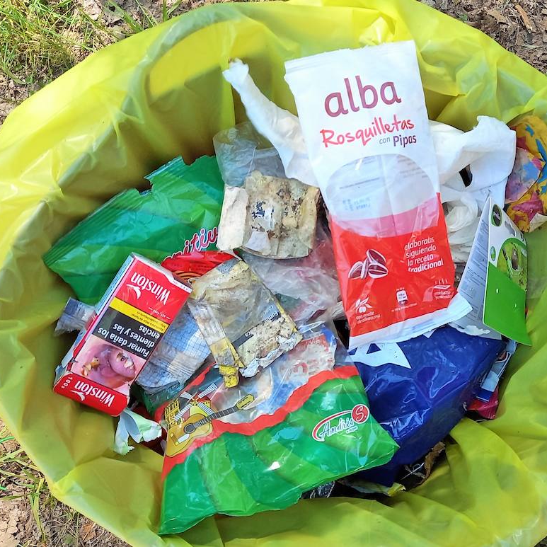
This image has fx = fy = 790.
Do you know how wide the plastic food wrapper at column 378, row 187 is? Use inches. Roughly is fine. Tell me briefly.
I'd say 3 inches.
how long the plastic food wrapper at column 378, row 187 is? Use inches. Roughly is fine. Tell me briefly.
Approximately 8 inches.
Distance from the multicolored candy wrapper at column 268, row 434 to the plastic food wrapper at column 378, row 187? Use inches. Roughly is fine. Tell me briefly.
7 inches or so.
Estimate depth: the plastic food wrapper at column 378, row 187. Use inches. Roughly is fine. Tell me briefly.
About 21 inches from the camera.
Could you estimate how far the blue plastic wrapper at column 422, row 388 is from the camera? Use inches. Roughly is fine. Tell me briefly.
It's 22 inches away.
